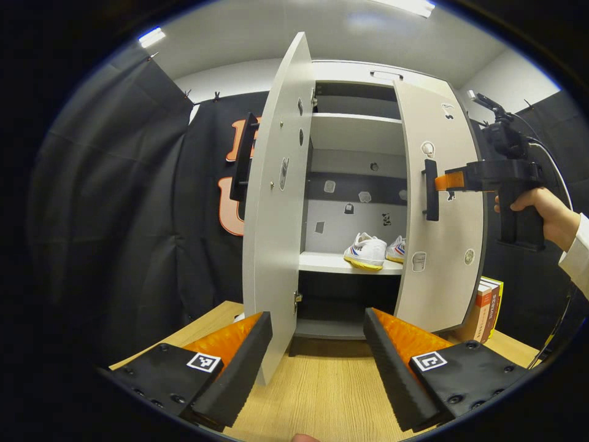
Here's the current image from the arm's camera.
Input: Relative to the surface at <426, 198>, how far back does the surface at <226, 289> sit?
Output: 66.6 centimetres
